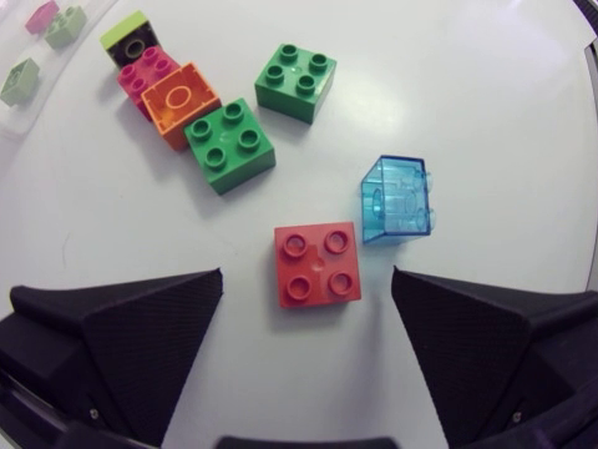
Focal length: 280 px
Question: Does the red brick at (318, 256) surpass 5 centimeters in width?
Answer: nope

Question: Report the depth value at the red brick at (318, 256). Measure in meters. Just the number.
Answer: 0.108

